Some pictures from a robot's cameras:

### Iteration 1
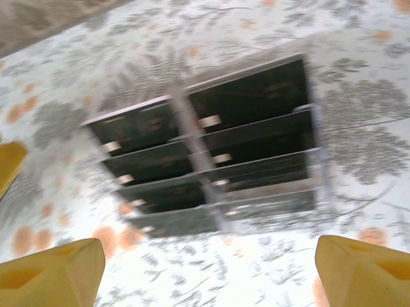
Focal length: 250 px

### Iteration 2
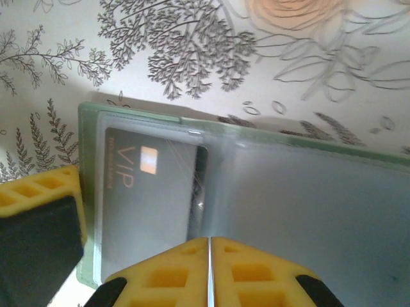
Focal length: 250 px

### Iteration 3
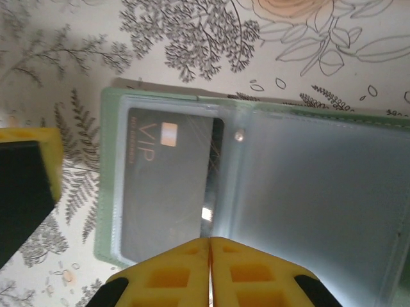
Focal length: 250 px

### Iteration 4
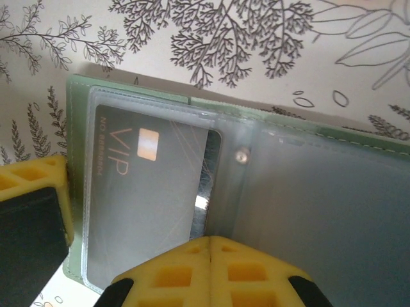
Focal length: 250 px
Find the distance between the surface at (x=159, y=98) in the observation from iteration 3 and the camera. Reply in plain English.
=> Somewhere near 133 mm.
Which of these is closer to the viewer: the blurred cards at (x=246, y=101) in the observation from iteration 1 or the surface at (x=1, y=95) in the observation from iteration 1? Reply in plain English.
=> The blurred cards at (x=246, y=101) in the observation from iteration 1 is the nearer one.
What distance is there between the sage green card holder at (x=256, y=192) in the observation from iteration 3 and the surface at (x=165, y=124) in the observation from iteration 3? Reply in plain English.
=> They're about 58 mm apart.
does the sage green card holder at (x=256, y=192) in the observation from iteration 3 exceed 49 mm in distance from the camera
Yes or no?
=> Yes
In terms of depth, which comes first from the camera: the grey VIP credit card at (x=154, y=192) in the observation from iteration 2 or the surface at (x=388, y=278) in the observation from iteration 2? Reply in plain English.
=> The surface at (x=388, y=278) in the observation from iteration 2, I think.
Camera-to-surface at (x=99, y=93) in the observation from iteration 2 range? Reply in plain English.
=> Roughly 127 mm from the viewpoint.
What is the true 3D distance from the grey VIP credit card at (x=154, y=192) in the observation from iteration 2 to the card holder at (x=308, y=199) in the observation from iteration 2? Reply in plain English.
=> Around 66 mm.
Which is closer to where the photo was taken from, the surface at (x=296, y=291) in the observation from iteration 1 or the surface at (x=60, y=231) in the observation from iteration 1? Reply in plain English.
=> Pretty sure it's the surface at (x=296, y=291) in the observation from iteration 1.
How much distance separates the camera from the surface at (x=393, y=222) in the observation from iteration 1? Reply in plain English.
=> Maybe 211 mm.
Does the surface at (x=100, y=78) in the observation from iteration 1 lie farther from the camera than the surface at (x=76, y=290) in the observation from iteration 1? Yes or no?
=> Yes
